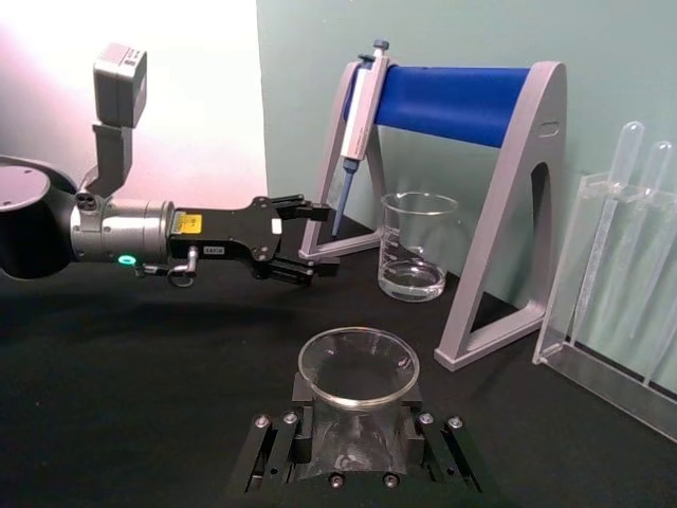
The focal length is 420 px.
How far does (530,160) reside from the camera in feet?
1.146

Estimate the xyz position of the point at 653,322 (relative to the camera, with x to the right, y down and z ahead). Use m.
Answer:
(0.290, 0.062, 0.376)

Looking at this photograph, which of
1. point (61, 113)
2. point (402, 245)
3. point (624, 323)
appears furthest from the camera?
point (61, 113)

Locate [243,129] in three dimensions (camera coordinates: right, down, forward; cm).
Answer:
(-22.9, -31.0, 103.3)

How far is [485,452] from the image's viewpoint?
312mm

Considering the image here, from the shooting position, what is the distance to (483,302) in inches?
20.42

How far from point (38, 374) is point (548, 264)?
508 mm

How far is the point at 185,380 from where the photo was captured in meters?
0.375

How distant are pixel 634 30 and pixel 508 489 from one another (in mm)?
382

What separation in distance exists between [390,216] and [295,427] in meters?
0.365

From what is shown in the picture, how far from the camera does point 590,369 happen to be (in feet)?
1.276

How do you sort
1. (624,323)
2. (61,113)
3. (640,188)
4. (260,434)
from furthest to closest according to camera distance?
(61,113), (624,323), (640,188), (260,434)

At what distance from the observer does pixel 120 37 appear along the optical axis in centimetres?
85.9

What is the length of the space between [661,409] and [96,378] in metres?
0.494

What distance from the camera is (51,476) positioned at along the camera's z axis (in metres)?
0.285

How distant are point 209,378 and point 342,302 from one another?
0.616ft

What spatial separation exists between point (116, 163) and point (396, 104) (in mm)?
303

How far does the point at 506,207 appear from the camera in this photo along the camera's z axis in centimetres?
35.6

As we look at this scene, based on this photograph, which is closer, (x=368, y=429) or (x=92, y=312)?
(x=368, y=429)

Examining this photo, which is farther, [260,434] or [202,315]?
[202,315]

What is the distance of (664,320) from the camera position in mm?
368

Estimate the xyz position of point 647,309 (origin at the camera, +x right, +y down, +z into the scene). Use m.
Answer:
(0.286, 0.051, 0.378)

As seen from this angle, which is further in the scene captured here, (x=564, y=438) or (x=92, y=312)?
(x=92, y=312)
